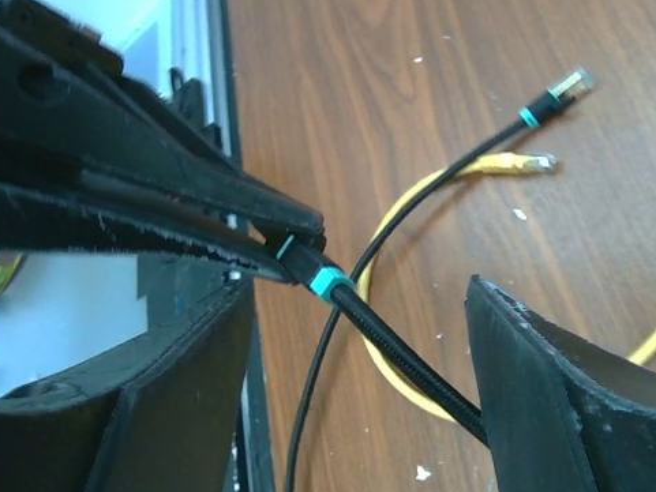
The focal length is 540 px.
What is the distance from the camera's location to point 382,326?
0.455 feet

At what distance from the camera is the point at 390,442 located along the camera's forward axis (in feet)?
1.099

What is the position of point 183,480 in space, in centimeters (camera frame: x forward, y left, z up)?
(7.1, 1.8, -3.0)

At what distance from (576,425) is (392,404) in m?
0.298

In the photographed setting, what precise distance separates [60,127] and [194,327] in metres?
0.053

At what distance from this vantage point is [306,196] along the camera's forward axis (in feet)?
1.434

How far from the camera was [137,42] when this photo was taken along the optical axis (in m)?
0.719

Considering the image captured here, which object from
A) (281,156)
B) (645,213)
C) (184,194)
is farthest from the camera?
(281,156)

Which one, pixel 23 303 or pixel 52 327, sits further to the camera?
pixel 23 303

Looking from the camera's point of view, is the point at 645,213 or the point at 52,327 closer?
the point at 645,213

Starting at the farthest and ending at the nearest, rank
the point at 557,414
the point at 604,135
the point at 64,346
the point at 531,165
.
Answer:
the point at 64,346 > the point at 531,165 > the point at 604,135 > the point at 557,414

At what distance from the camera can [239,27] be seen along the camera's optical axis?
0.570m

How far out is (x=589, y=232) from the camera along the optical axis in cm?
28.0

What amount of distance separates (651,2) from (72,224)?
317 mm

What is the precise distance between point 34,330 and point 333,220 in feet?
1.567

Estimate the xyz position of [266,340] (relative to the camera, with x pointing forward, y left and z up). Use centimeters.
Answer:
(12.2, 1.4, -2.1)

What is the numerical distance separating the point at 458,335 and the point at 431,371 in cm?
2.4

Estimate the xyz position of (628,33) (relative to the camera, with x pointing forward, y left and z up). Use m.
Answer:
(0.289, -0.172, 0.122)

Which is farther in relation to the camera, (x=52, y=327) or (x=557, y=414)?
(x=52, y=327)

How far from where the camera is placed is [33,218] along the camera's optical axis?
12.2cm

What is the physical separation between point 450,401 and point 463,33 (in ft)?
1.034

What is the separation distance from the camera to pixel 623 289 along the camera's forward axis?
0.263m

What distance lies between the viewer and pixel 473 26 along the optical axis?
0.362m
